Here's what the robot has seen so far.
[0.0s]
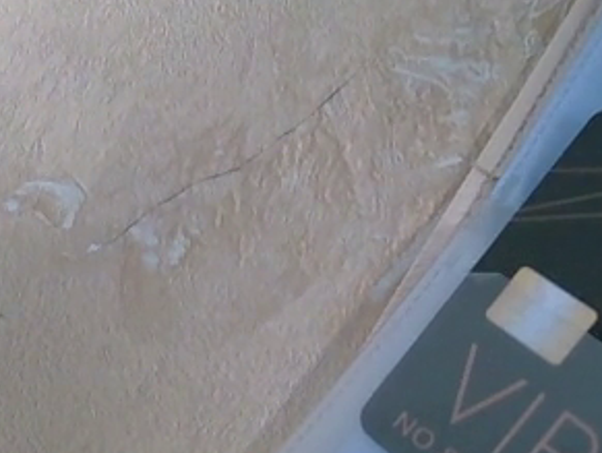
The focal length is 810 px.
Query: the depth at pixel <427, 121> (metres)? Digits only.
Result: 0.134
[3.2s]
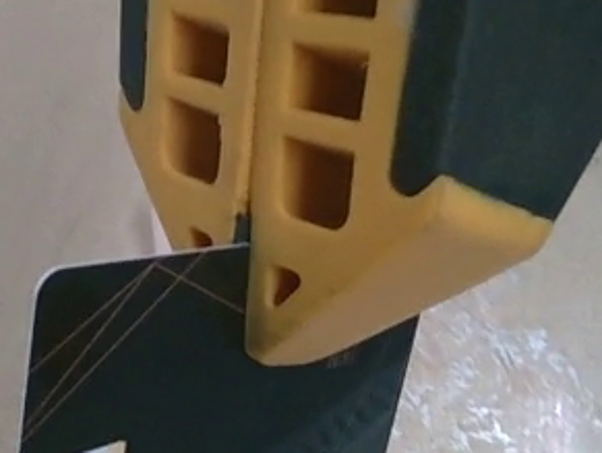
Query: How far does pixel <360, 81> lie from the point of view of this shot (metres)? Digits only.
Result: 0.099
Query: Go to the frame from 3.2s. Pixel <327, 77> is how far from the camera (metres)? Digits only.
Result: 0.097
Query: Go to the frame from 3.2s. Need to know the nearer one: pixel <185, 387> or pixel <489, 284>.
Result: pixel <185, 387>
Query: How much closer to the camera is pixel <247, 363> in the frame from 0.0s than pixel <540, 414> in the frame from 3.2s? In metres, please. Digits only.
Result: 0.207
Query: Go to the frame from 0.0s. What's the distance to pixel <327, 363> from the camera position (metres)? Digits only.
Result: 0.124
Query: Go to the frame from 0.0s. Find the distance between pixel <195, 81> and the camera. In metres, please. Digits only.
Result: 0.142
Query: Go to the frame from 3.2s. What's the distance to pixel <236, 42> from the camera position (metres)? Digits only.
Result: 0.099
